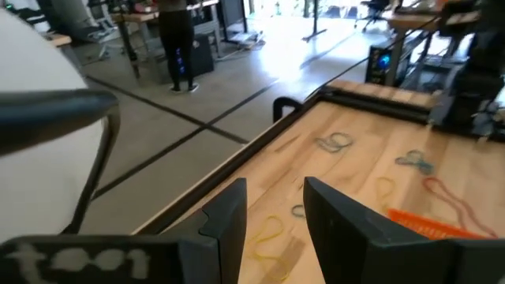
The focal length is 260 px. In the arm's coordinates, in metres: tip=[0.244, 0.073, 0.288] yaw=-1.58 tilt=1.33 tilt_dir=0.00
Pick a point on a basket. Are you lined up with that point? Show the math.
Basket: at (435, 229)
Where the gripper would land, going straight down: below the picture
Gap right in the picture ≈ 0.241 m
Gap up in the picture ≈ 0.154 m
Picture right, in the arm's axes = (cos(yaw), sin(yaw)) = (cos(-1.58), sin(-1.58)) = (-0.009, -1.000)
Picture up, in the arm's axes = (-sin(yaw), cos(yaw)) = (1.000, -0.009)
Move = gap right × picture right + gap up × picture up = 0.241 × (-0.009, -1.000) + 0.154 × (1.000, -0.009) = (0.152, -0.242) m
Target = tip + move = (0.244, 0.073) + (0.152, -0.242) = (0.396, -0.169) m
Length of the move = √(0.152² + (-0.242)²) = 0.286 m
Lined up (within 0.02 m)? 0.286 ≥ 0.02, so no
